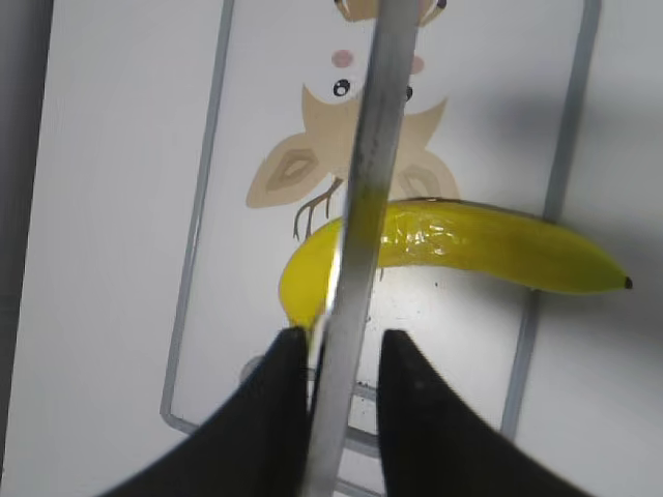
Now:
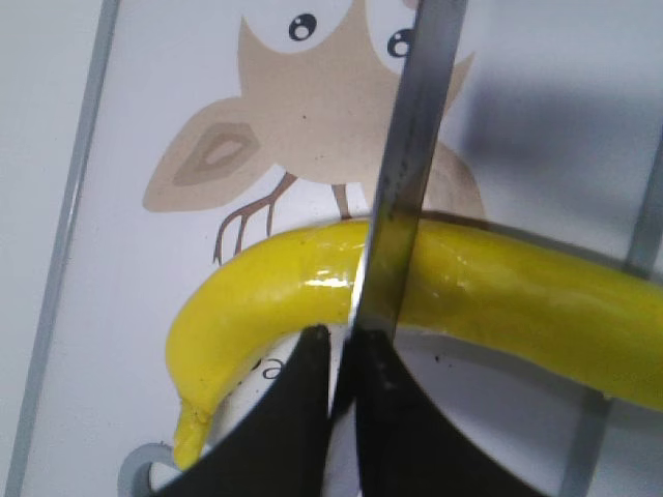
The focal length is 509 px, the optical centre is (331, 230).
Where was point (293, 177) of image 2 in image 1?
[341, 180]
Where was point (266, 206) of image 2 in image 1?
[325, 199]
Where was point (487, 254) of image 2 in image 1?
[454, 214]
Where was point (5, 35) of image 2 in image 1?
[151, 102]
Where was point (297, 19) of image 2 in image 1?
[338, 83]
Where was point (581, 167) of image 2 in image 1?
[515, 162]
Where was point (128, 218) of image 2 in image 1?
[237, 213]
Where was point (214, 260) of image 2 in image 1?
[294, 236]
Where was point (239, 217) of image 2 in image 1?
[308, 208]
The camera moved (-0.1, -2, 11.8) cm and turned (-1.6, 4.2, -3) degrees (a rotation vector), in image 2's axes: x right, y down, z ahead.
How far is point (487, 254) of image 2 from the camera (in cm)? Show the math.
In image 1: (454, 214)
Lens distortion: small
With the camera's turn undone = (454, 214) rotated by (1.6, -4.2, 3) degrees = (416, 206)
Disparity in x = 416 − 487 = -71 px
Pixels from centre = 416 − 331 = 85 px
Depth = (focal length × move right − pixels from centre × move ahead) ÷ disparity = (509 × (-0.1) − 85 × 11.8) ÷ (-71) = (-50.9 − 1003) ÷ (-71) = -1053.9 ÷ (-71) = 14.8 cm
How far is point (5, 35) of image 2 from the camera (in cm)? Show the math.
In image 1: (151, 102)
Lens distortion: small
With the camera's turn undone = (151, 102) rotated by (1.6, -4.2, 3) degrees = (114, 72)
Disparity in x = 114 − 5 = 109 px
Pixels from centre = 114 − 331 = -217 px
Depth = (focal length × move right − pixels from centre × move ahead) ÷ disparity = (509 × (-0.1) − (-217) × 11.8) ÷ 109 = (-50.9 − (-2560.6)) ÷ 109 = 2509.7 ÷ 109 = 23.0 cm
